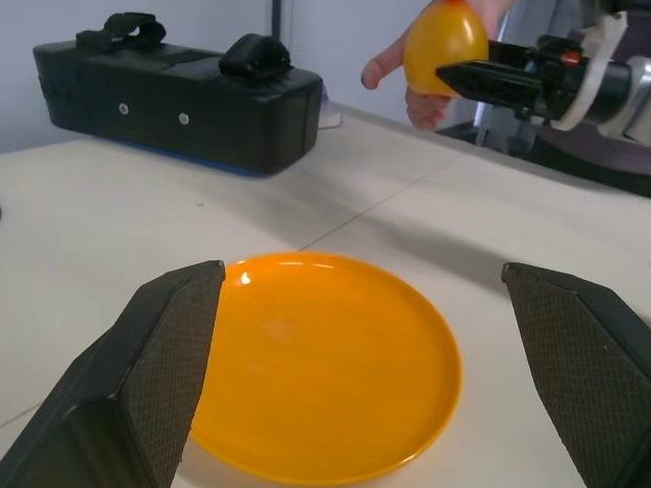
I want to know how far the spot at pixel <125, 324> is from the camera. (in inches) 2.7 inches
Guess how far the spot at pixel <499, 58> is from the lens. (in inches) 13.2 inches
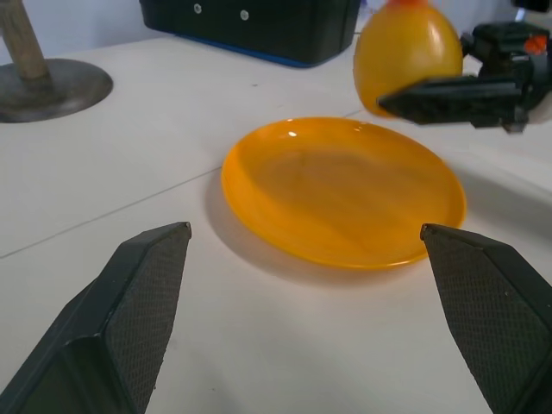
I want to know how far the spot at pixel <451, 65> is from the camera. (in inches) 8.2 inches
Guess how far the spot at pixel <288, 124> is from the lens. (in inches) 13.7 inches
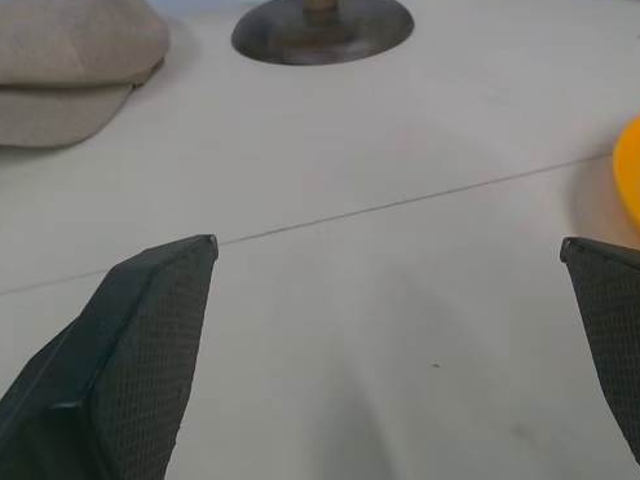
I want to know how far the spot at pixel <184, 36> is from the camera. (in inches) 18.1 inches
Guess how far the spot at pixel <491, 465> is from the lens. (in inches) 6.1 inches
